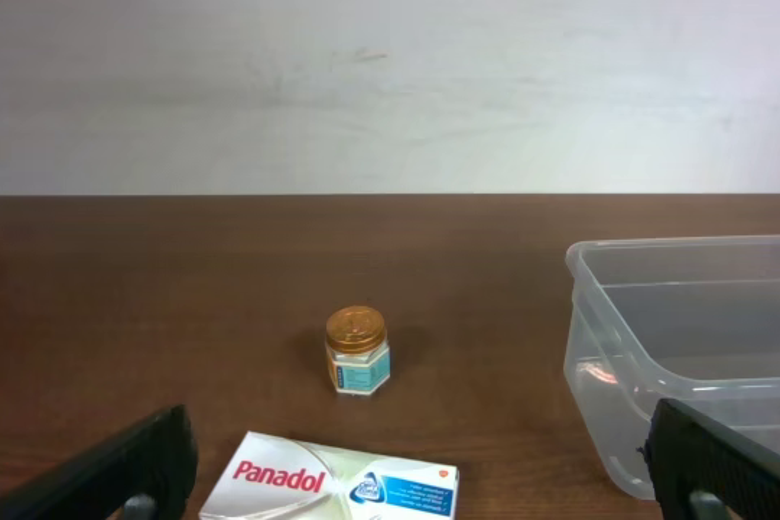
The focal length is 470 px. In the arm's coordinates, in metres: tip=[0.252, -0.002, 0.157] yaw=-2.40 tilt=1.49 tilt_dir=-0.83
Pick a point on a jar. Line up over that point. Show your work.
Jar: pixel (356, 327)
Spot straight below the gripper: below the picture
Offset right in the picture ≈ -0.043 m
Offset up in the picture ≈ 0.179 m
Picture right, in the arm's axes = (cos(yaw), sin(yaw)) = (cos(-2.40), sin(-2.40)) = (-0.737, -0.675)
Picture up, in the arm's axes = (-sin(yaw), cos(yaw)) = (0.675, -0.737)
Move = offset right × picture right + offset up × picture up = -0.043 × (-0.737, -0.675) + 0.179 × (0.675, -0.737) = (0.153, -0.103) m
Goal = tip + move = (0.252, -0.002) + (0.153, -0.103) = (0.405, -0.105) m
Distance to move = √(0.153² + (-0.103)²) = 0.184 m
Lined up before the move (within 0.02 m)? 0.184 ≥ 0.02, so no
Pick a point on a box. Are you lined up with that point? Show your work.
Box: pixel (291, 478)
Spot straight below the gripper: below the picture
Offset right in the picture ≈ -0.065 m
Offset up in the picture ≈ 0.084 m
Picture right, in the arm's axes = (cos(yaw), sin(yaw)) = (cos(-2.40), sin(-2.40)) = (-0.737, -0.675)
Picture up, in the arm's axes = (-sin(yaw), cos(yaw)) = (0.675, -0.737)
Move = offset right × picture right + offset up × picture up = -0.065 × (-0.737, -0.675) + 0.084 × (0.675, -0.737) = (0.105, -0.018) m
Goal = tip + move = (0.252, -0.002) + (0.105, -0.018) = (0.357, -0.020) m
Distance to move = √(0.105² + (-0.018)²) = 0.107 m
Lined up (within 0.02 m)? 0.107 ≥ 0.02, so no
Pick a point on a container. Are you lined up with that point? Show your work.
Container: pixel (728, 324)
Spot straight below the gripper: below the picture
Offset right in the picture ≈ 0.233 m
Offset up in the picture ≈ 0.214 m
Picture right, in the arm's axes = (cos(yaw), sin(yaw)) = (cos(-2.40), sin(-2.40)) = (-0.737, -0.675)
Picture up, in the arm's axes = (-sin(yaw), cos(yaw)) = (0.675, -0.737)
Move = offset right × picture right + offset up × picture up = 0.233 × (-0.737, -0.675) + 0.214 × (0.675, -0.737) = (-0.027, -0.315) m
Goal = tip + move = (0.252, -0.002) + (-0.027, -0.315) = (0.225, -0.317) m
Distance to move = √((-0.027)² + (-0.315)²) = 0.316 m
Lined up (within 0.02 m)? 0.316 ≥ 0.02, so no
